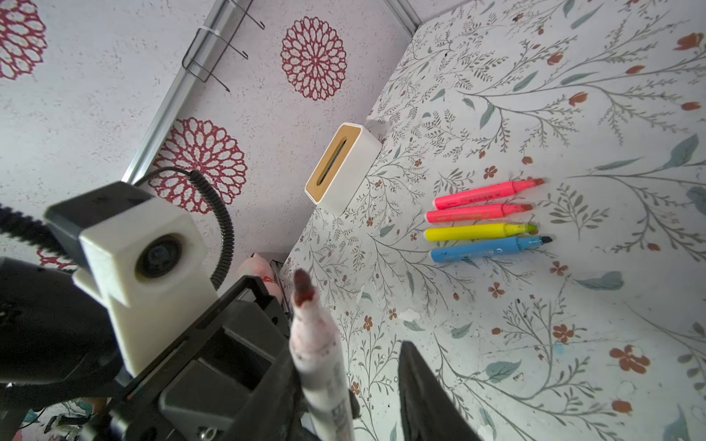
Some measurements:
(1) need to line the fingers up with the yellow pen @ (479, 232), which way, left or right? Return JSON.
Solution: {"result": "right"}
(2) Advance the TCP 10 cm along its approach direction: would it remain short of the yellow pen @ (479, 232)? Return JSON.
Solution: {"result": true}
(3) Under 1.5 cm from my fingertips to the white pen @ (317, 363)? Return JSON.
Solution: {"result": false}
